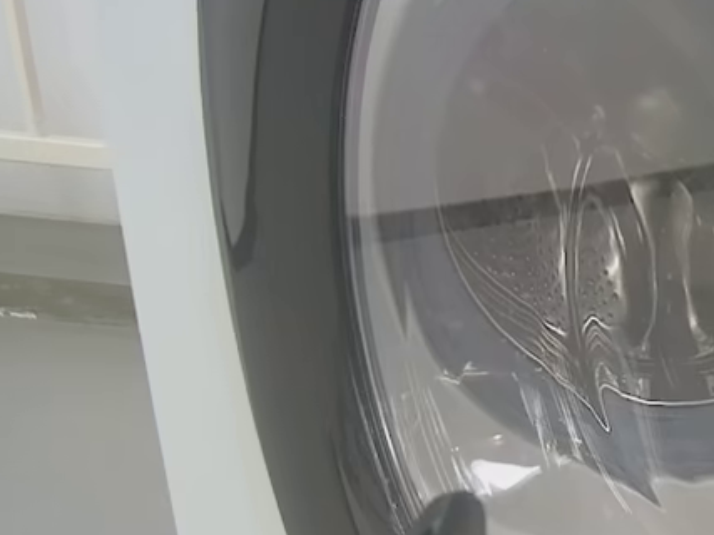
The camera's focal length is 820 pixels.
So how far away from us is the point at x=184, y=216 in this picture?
Roughly 46.8 centimetres.
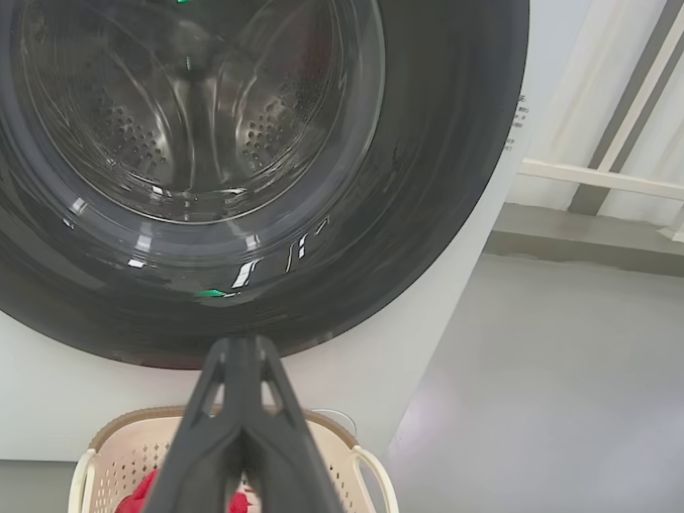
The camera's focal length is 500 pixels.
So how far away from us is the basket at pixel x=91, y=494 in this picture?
Roughly 40.2 centimetres.
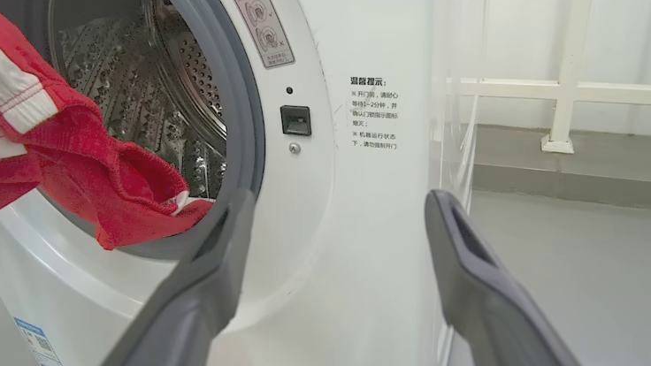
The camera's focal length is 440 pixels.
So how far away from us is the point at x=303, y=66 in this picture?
Roughly 27.9 centimetres.
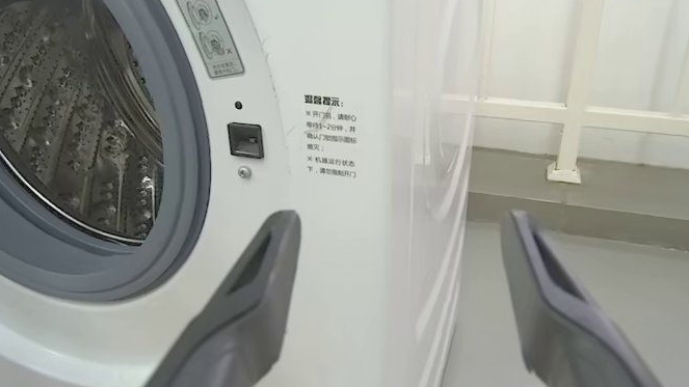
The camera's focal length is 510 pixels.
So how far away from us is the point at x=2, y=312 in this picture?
Roughly 49.4 centimetres.
